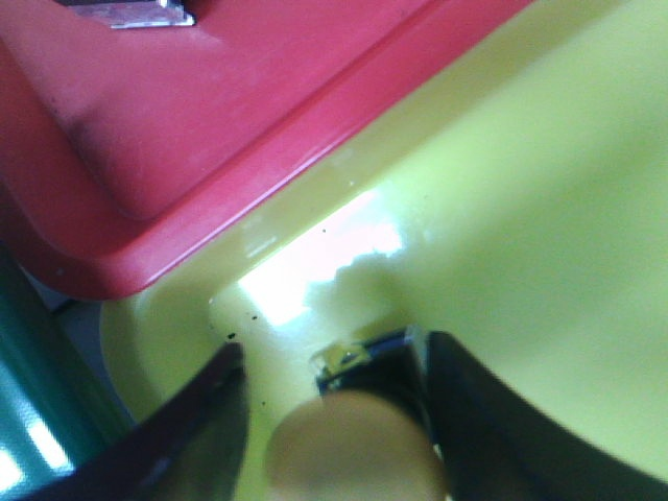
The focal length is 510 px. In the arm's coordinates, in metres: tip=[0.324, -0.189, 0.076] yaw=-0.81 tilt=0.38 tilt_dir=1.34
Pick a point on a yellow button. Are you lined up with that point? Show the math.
Yellow button: at (356, 449)
Spot straight below the gripper: (343, 379)
Gap right in the image: about 0.006 m
Gap up in the image: about -0.008 m
Image right, in the arm's axes = (cos(yaw), sin(yaw)) = (cos(-0.81), sin(-0.81)) = (0.689, -0.724)
Image up, in the arm's axes = (-sin(yaw), cos(yaw)) = (0.724, 0.689)
Move = gap right * image right + gap up * image up = 0.006 * (0.689, -0.724) + (-0.008) * (0.724, 0.689) = (-0.002, -0.010) m
New position = tip + move = (0.324, -0.189) + (-0.002, -0.010) = (0.322, -0.199) m
Distance to move = sqrt((-0.002)^2 + (-0.010)^2) = 0.010 m
Lined up (within 0.02 m)? 0.010 < 0.02, so yes
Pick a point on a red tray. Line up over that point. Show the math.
Red tray: at (230, 104)
Spot straight below the gripper: (343, 379)
Gap right in the image: about -0.051 m
Gap up in the image: about 0.077 m
Image right, in the arm's axes = (cos(yaw), sin(yaw)) = (cos(-0.81), sin(-0.81)) = (0.689, -0.724)
Image up, in the arm's axes = (-sin(yaw), cos(yaw)) = (0.724, 0.689)
Move = gap right * image right + gap up * image up = -0.051 * (0.689, -0.724) + 0.077 * (0.724, 0.689) = (0.021, 0.090) m
New position = tip + move = (0.324, -0.189) + (0.021, 0.090) = (0.345, -0.099) m
Distance to move = sqrt(0.021^2 + 0.090^2) = 0.092 m
Lined up already (within 0.02 m)? 0.092 >= 0.02, so no
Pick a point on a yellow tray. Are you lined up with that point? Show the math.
Yellow tray: at (521, 188)
Spot straight below the gripper: (343, 379)
Gap right in the image: about 0.046 m
Gap up in the image: about 0.044 m
Image right, in the arm's axes = (cos(yaw), sin(yaw)) = (cos(-0.81), sin(-0.81)) = (0.689, -0.724)
Image up, in the arm's axes = (-sin(yaw), cos(yaw)) = (0.724, 0.689)
Move = gap right * image right + gap up * image up = 0.046 * (0.689, -0.724) + 0.044 * (0.724, 0.689) = (0.064, -0.003) m
New position = tip + move = (0.324, -0.189) + (0.064, -0.003) = (0.388, -0.192) m
Distance to move = sqrt(0.064^2 + (-0.003)^2) = 0.064 m
Lined up (within 0.02 m)? 0.064 >= 0.02, so no
